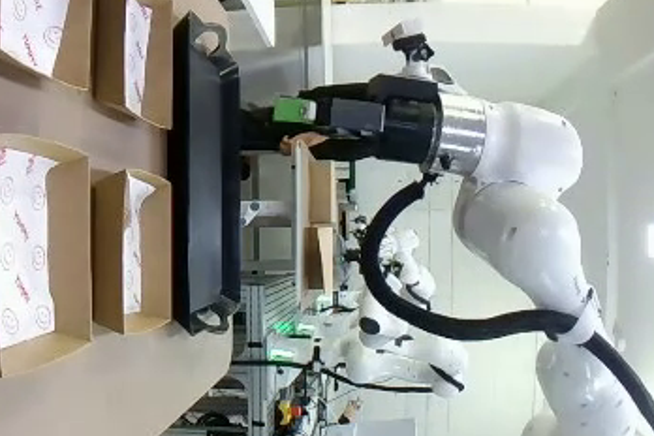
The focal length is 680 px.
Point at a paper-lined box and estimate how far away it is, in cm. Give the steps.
Pixel: (25, 185)
Edges: (25, 136), (25, 371)
Apparent span = 371 - 136 = 235 px
Real span ≈ 15.9 cm
Distance from the camera = focal length × real span / apparent span = 680 × 15.9 / 235 = 46.0 cm
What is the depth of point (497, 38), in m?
4.067
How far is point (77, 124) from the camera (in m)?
0.577
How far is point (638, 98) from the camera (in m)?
3.440
